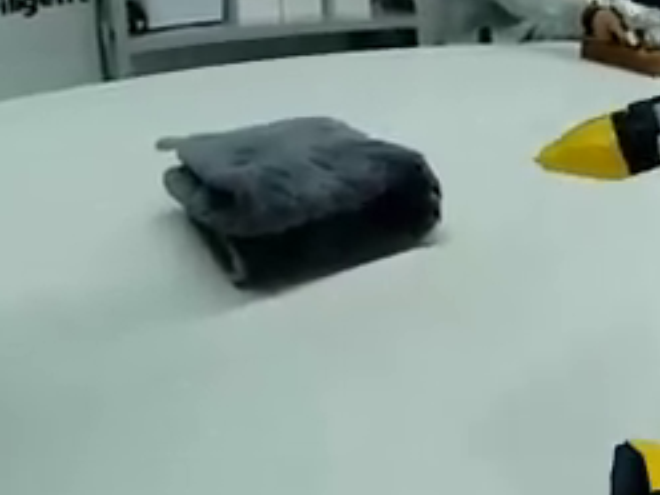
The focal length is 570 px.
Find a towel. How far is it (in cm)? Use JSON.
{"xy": [302, 198], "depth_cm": 37.2}
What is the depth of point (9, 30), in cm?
234.3
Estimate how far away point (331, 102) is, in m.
0.850
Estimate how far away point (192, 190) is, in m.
0.425
